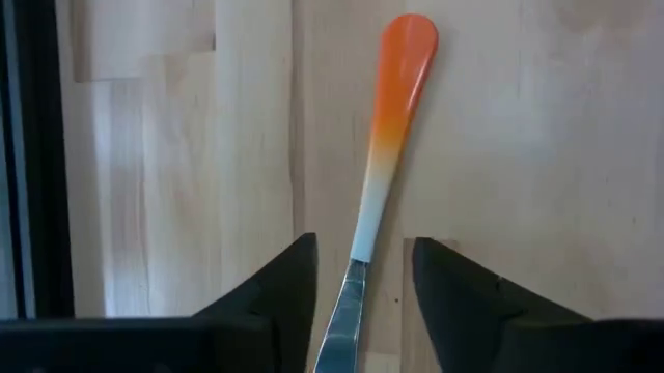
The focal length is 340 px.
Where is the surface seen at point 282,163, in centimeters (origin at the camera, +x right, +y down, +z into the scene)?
(-2.4, -1.2, 15.4)

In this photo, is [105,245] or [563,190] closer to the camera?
[563,190]

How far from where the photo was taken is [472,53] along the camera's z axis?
13.1cm

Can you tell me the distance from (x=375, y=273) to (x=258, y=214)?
60 millimetres

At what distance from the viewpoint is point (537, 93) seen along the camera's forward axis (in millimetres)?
126

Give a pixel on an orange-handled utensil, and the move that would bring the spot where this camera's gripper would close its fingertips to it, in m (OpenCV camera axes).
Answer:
(399,82), offset (0.016, -0.062, 0.025)

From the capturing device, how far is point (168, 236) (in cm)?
17.3

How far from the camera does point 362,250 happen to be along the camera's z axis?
0.473 ft

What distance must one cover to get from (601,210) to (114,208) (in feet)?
0.739

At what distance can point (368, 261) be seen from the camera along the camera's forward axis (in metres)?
0.144

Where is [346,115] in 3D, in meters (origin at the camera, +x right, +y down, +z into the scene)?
(0.005, -0.032, 0.145)

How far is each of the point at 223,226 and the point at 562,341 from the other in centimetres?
14.6

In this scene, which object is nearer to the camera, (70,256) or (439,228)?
(439,228)

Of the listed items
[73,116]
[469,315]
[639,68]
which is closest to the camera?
[469,315]

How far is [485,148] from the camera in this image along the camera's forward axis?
132 mm

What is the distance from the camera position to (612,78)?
12.0 cm

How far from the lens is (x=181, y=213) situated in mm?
170

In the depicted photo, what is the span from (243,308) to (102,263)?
6.64 inches
